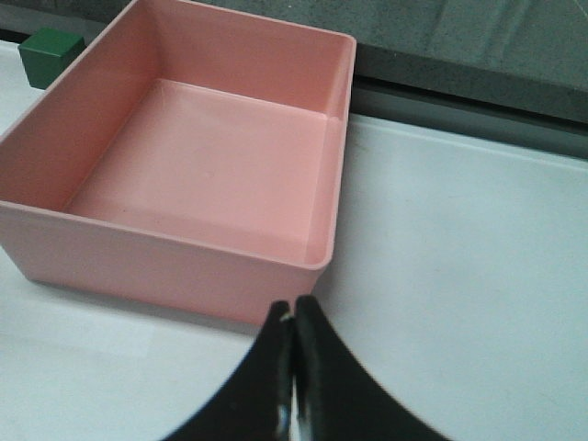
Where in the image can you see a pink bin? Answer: x=340, y=119
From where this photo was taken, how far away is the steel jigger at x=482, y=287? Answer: I don't see any steel jigger in this image.
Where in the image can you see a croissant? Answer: I can't see the croissant here.
